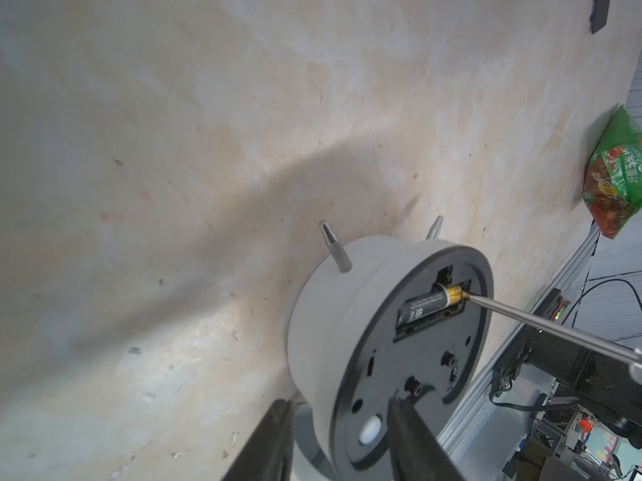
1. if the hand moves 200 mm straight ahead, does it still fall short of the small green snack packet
Yes.
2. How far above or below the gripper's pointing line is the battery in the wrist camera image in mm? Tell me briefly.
Move 21 mm up.
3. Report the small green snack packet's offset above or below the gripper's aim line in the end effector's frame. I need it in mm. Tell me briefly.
Nudge it 26 mm up.
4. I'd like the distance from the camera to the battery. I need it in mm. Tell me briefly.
That's 109 mm.
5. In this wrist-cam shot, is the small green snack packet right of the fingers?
Yes.
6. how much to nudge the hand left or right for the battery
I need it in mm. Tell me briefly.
40 mm right, roughly.
